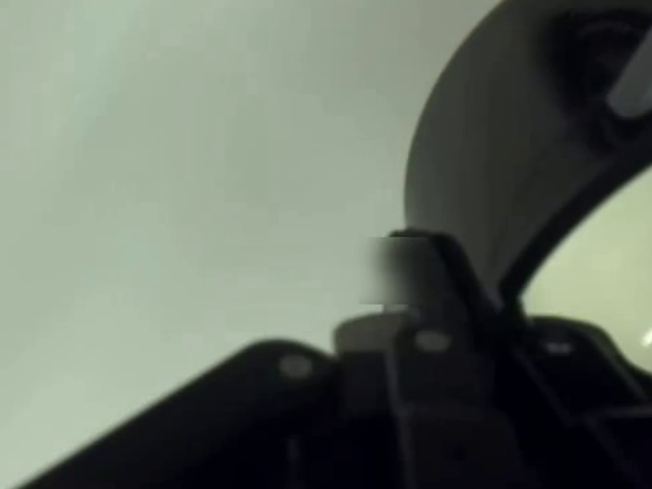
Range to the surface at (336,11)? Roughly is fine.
Looks like 32 cm.
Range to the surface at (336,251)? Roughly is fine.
Looks like 34 cm.
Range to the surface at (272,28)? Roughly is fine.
Looks like 32 cm.
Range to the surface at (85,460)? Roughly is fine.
Looks like 10 cm.
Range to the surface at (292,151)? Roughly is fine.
Looks like 33 cm.
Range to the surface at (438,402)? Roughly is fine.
Looks like 11 cm.
